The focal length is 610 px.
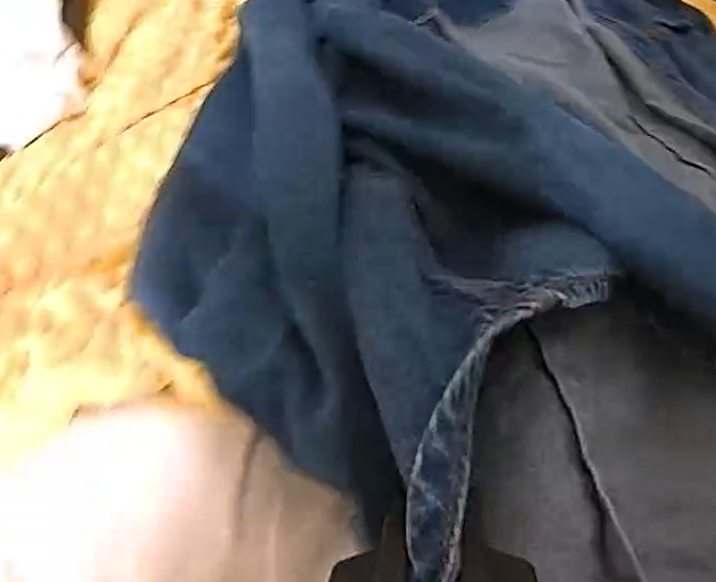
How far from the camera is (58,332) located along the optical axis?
21.2 cm

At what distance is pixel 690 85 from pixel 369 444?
40.5cm

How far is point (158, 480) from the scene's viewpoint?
0.643 ft

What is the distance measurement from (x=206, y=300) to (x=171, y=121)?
0.185 m

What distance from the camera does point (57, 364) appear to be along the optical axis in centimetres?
20.1

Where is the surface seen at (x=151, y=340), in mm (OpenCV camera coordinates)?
(-73, 16, 204)

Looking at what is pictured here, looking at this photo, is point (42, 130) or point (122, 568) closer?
point (122, 568)

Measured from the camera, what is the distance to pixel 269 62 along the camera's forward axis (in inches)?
10.06

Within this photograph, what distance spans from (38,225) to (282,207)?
0.159 m

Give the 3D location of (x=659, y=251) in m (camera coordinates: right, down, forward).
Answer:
(0.101, -0.015, 0.188)

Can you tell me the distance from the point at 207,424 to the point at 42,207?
158 millimetres

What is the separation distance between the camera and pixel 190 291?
0.702 ft

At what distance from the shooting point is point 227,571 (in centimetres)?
17.9

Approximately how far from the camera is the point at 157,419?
0.208 meters

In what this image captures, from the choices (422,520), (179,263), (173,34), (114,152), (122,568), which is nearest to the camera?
(422,520)

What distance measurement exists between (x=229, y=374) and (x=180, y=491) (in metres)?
0.045

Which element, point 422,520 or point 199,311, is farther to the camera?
point 199,311

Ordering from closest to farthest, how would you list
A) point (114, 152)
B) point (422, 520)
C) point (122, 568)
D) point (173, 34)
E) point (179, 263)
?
point (422, 520) < point (122, 568) < point (179, 263) < point (114, 152) < point (173, 34)

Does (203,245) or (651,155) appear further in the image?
(651,155)

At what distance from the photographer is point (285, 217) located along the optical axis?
0.183m

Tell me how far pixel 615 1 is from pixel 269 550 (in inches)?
20.76

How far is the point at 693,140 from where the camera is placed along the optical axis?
1.133 ft

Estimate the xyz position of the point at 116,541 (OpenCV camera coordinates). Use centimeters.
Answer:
(-8.5, 8.2, 18.3)
